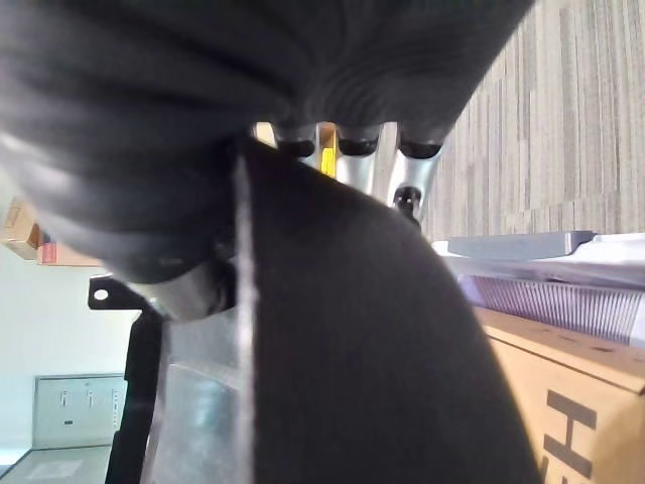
(1) Compare the depth of the spot at pixel [541, 102] and the spot at pixel [161, 154]. Which is farther?
Solution: spot at pixel [541, 102]
(2) Find the distance between the spot at pixel [289, 148] and the spot at pixel [541, 120]. I need it in m.
Solution: 0.947
(3) So is the spot at pixel [399, 292] further from the camera than 0.1 metres, would you say?
Solution: No.
(4) Quick one: depth of the spot at pixel [391, 361], in m?
Solution: 0.066
(5) Checking: how far is the spot at pixel [384, 254] from my camera right now, in m?
Solution: 0.076
